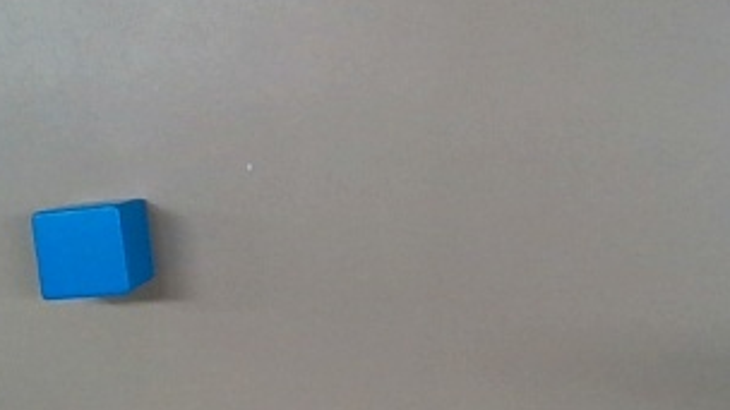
Prompt: At a 0.03 m opening, is the blue block located at 92,250 narrow enough for the gripper fingers?
Options: No | Yes
Response: No

Prompt: Would the blue block located at 92,250 need to be nudged right or left to be horizontally centred in the image?
Options: right | left
Response: right

